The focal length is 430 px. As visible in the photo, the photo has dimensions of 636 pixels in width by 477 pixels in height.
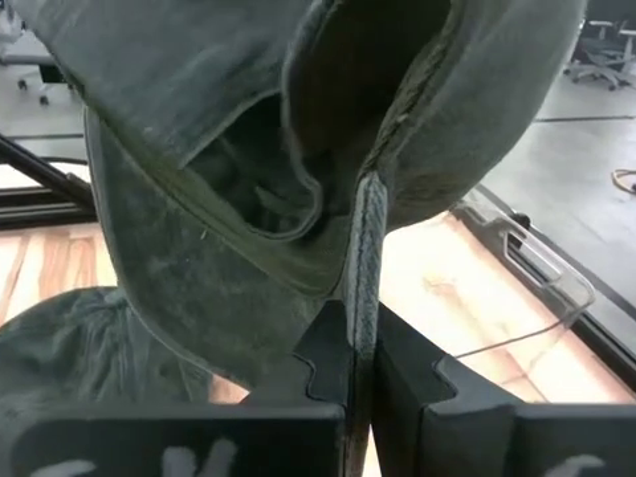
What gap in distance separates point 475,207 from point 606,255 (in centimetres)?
195.9

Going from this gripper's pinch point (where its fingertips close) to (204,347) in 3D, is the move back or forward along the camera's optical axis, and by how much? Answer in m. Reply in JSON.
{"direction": "forward", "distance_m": 0.045}

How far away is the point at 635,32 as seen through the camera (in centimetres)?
455.4

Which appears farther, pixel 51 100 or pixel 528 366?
pixel 51 100

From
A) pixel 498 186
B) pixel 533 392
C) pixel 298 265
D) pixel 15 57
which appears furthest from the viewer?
pixel 498 186

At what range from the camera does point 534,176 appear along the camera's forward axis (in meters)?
2.83

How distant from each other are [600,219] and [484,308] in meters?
2.45

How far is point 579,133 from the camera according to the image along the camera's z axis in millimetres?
3588

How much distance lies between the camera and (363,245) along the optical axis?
80mm

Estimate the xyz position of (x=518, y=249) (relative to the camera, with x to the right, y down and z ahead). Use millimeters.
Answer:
(268, 15, 577)

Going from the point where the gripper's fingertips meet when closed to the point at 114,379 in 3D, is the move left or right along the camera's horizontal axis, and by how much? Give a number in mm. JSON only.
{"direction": "left", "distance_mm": 141}

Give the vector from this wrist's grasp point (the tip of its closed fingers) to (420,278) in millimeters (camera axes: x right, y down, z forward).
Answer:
(117, 31, 423)

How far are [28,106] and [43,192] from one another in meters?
2.86

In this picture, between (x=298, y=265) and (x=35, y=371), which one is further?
(x=35, y=371)

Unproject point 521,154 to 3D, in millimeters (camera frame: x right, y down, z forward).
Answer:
(1465, -607, 3113)

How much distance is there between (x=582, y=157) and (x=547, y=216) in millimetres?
1126

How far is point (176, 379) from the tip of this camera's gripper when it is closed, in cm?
23.8

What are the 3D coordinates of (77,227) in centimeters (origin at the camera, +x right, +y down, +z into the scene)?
(-30.5, -1.4, 53.9)

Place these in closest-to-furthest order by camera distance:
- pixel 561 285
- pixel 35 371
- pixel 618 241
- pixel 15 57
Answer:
1. pixel 35 371
2. pixel 561 285
3. pixel 15 57
4. pixel 618 241

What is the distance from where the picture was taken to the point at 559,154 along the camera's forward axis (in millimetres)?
3180

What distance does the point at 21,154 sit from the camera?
47.9cm

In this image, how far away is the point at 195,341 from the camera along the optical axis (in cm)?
15.5

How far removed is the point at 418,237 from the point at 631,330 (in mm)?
1645

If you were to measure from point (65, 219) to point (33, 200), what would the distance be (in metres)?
0.06

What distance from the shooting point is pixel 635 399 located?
415 millimetres

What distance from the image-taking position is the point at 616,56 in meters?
4.71

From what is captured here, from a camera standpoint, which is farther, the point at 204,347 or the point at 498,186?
the point at 498,186
